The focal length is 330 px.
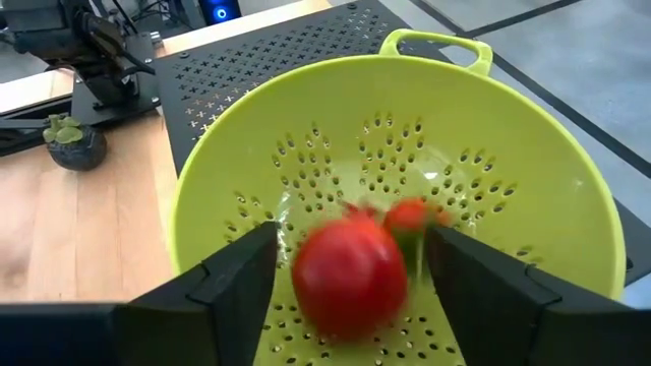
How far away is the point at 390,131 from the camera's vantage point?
0.582 feet

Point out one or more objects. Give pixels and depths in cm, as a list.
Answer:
- green colander [529, 193]: 13.7 cm
- blurred red fruit [350, 280]: 11.6 cm

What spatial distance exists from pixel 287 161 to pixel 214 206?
0.048 meters

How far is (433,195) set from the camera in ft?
0.562

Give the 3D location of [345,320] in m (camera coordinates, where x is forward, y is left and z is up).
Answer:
(0.118, -0.008, -0.050)

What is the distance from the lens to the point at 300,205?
6.94 inches

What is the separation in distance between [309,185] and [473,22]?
2336 mm

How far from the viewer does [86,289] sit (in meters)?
0.335

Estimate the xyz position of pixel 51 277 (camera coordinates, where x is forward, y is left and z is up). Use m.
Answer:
(0.345, 0.287, -0.101)

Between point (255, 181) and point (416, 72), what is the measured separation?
9.4 cm

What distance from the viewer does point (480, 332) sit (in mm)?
76

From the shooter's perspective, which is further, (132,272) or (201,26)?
(201,26)

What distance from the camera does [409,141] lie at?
17.6cm

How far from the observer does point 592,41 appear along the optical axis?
1868mm

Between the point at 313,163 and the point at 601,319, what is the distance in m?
0.143

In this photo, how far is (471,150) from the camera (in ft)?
0.525

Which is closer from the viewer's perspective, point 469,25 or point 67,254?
point 67,254
